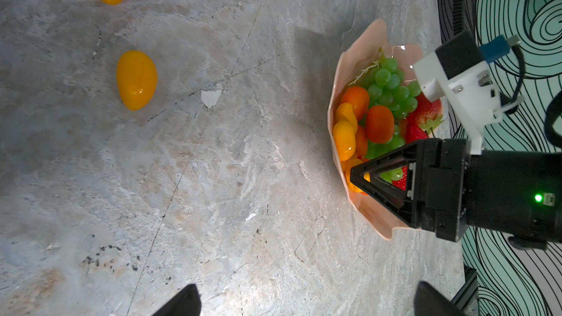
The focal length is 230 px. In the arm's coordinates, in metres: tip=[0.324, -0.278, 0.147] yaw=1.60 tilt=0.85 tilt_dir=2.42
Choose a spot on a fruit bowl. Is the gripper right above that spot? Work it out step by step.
Fruit bowl: at (363, 52)
Where the gripper would land: (215, 238)
Gap right in the image ≈ 0.151 m
Gap up in the image ≈ 0.196 m
Image right, in the arm's axes = (cos(yaw), sin(yaw)) = (cos(1.60), sin(1.60)) = (-0.029, 1.000)
Image up, in the arm's axes = (-sin(yaw), cos(yaw)) = (-1.000, -0.029)
Move = gap right · image right + gap up · image up = 0.151 · (-0.029, 1.000) + 0.196 · (-1.000, -0.029) = (-0.200, 0.145) m
Goal = tip + move = (0.324, -0.278) + (-0.200, 0.145) = (0.124, -0.133) m
Length of the move = √((-0.200)² + 0.145²) = 0.247 m
Lined up (within 0.02 m)? 0.247 ≥ 0.02, so no
